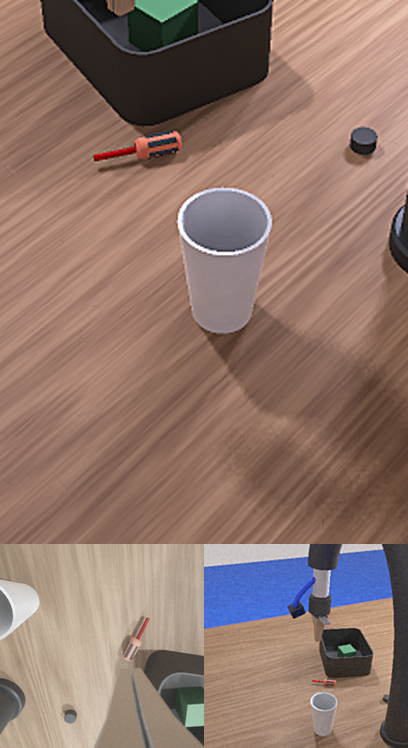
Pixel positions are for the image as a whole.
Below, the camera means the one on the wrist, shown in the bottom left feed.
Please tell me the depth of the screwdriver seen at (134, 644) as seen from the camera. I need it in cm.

About 29.4 cm from the camera.

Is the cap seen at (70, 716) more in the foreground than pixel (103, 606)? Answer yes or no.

No.

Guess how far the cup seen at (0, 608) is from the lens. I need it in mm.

It's roughly 267 mm from the lens.

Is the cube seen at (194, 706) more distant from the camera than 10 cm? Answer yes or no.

Yes.

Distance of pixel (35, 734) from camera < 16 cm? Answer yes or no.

No.

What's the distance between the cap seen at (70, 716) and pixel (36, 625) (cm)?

Approximately 18.9 cm.

